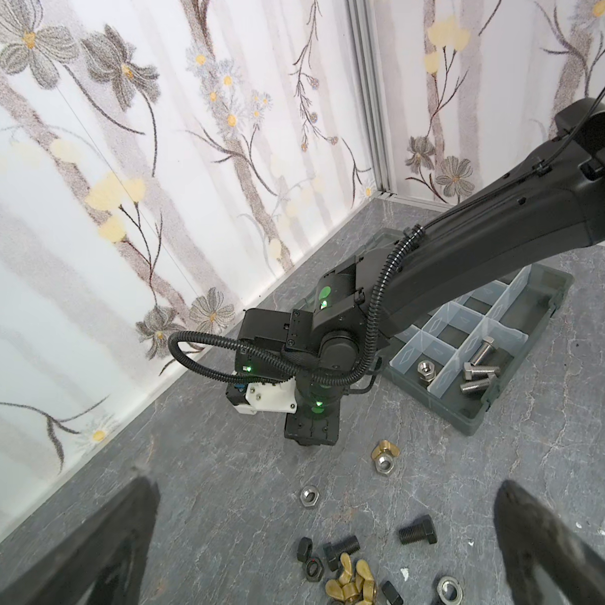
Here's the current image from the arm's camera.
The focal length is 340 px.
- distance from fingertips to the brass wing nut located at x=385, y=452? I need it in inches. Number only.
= 15.6
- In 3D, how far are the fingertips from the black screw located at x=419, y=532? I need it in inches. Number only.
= 14.4
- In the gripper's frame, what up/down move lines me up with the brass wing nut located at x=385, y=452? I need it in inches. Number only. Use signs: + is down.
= 11.5
